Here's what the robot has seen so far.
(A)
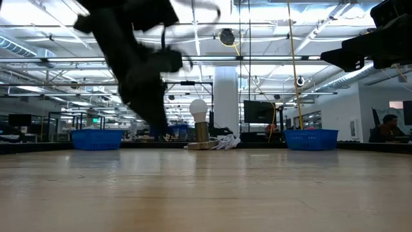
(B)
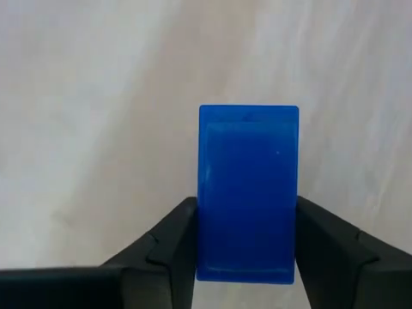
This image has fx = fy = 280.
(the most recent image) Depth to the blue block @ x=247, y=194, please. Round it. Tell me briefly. 9 cm, roughly.
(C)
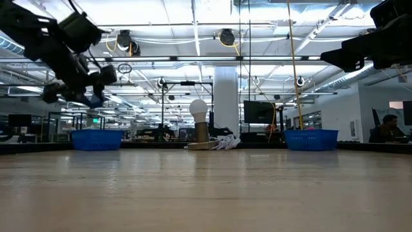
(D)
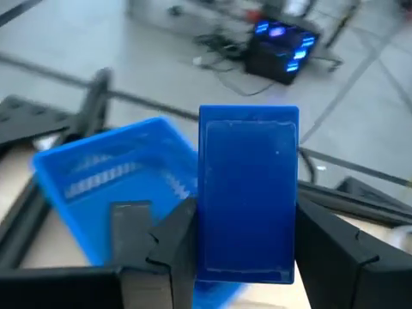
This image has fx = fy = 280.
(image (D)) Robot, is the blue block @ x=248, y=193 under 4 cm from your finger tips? Yes.
